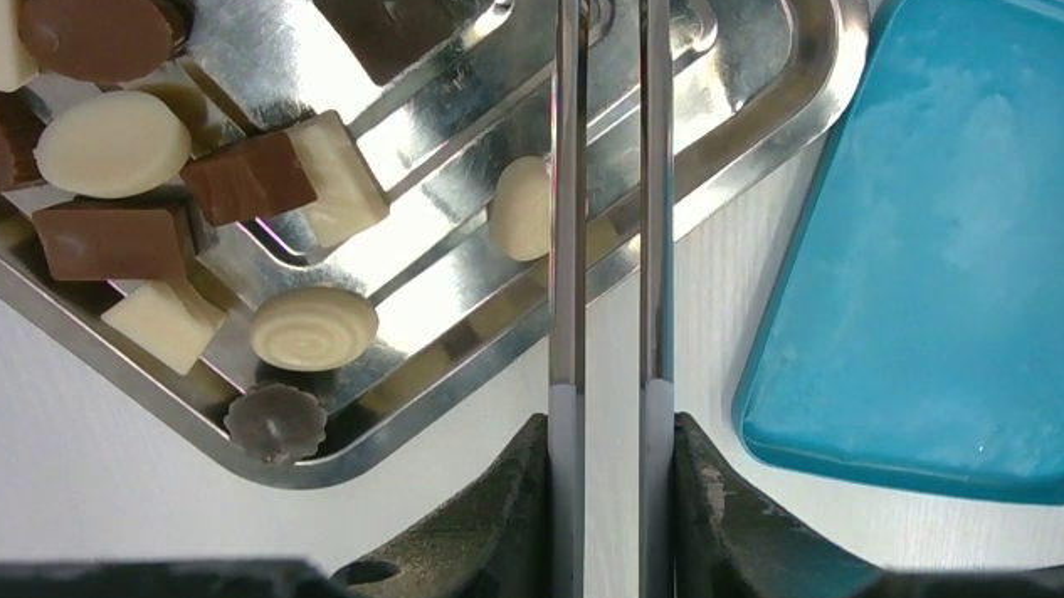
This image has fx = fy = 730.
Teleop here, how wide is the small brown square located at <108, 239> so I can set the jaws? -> About 2.2 cm, judging by the image.
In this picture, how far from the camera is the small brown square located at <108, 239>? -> Maybe 20.2 cm.
